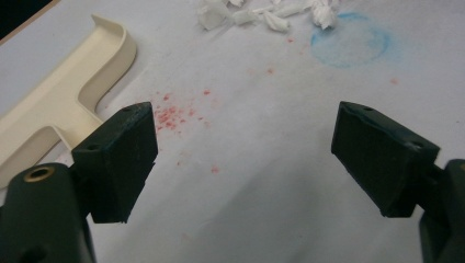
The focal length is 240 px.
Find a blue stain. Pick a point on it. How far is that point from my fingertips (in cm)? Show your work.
Where the fingertips would meet: pixel (243, 121), depth ≈ 10.8 cm
Blue stain: pixel (349, 46), depth ≈ 15.0 cm
Forward = object depth − fingertip depth = 15.0 − 10.8 = 4.2 cm
Right of the fingertips ≈ 6.9 cm
Down from the fingertips ≈ -4.9 cm
Distance = √(forward² + right² + down²) = √(4.2² + 6.9² + (-4.9)²) = 9.4 cm
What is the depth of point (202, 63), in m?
0.18
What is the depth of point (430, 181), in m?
0.07
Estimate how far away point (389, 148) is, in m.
0.07
